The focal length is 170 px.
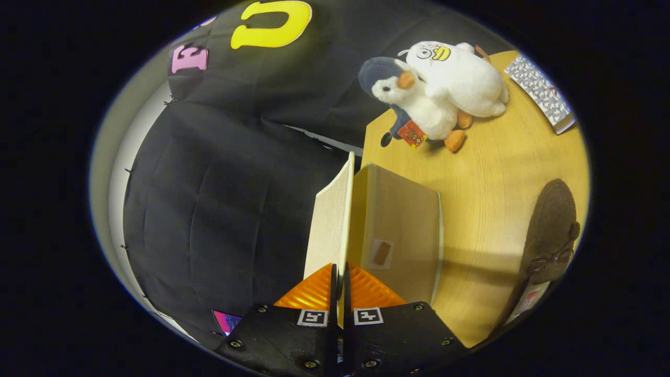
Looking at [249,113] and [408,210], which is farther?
[249,113]

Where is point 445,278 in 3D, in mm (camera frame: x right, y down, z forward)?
(163, 156, 187)

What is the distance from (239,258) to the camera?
0.614m

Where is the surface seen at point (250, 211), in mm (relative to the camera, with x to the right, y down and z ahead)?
(-399, 106, 678)

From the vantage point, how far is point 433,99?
19.2cm

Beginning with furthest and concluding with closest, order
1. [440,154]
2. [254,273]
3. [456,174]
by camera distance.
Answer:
[254,273] → [440,154] → [456,174]

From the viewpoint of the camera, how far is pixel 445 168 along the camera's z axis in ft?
0.860

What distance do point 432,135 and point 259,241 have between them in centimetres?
77.1

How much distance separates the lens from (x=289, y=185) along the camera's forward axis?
76.1cm

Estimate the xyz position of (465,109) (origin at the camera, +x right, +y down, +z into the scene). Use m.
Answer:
(0.208, -0.154, 0.186)

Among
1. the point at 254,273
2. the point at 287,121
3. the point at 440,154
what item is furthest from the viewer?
the point at 287,121

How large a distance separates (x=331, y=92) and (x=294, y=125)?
309 millimetres

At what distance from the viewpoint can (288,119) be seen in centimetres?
72.0

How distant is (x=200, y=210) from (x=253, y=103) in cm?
62.1

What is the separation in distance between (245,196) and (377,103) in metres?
0.714

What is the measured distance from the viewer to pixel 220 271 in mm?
552

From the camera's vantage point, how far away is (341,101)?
0.579m

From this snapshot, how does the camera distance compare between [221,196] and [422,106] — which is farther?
[221,196]

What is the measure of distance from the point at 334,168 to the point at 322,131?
0.224 m

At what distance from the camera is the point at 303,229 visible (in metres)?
0.757

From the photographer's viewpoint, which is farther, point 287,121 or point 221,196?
point 287,121

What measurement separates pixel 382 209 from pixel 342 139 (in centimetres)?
73.3

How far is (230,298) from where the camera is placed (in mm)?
525
